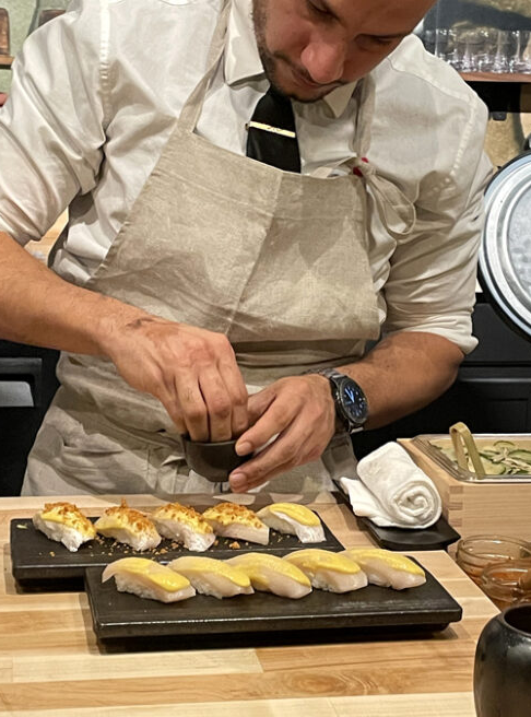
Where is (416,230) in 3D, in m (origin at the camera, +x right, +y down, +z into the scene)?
(0.28, -0.23, 2.15)

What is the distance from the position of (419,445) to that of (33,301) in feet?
2.13

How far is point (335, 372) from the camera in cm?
191

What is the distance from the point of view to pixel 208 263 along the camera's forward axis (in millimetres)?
1953

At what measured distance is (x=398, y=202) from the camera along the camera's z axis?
208 cm

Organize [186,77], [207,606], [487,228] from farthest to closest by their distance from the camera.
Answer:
[487,228] > [186,77] > [207,606]

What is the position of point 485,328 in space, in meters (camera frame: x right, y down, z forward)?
(0.71, -0.10, 3.82)

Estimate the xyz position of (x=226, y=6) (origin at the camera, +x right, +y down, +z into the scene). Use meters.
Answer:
(-0.07, -0.60, 1.98)

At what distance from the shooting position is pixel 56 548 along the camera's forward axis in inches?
58.7

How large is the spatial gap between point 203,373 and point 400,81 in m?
0.77

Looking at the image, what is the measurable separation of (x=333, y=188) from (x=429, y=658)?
0.92 meters

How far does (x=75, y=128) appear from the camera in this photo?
192cm

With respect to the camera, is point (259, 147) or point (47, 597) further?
point (259, 147)

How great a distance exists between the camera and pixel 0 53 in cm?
428

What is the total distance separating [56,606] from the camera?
1.39m

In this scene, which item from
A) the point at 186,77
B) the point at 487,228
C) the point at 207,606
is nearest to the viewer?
the point at 207,606

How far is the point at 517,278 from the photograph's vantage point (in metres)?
3.09

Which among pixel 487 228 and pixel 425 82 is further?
pixel 487 228

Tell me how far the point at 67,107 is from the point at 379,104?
0.54 metres

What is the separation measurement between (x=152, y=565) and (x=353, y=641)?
24 cm

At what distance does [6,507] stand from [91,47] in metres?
0.75

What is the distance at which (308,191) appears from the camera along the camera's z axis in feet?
6.44

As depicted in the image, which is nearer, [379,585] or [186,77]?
[379,585]
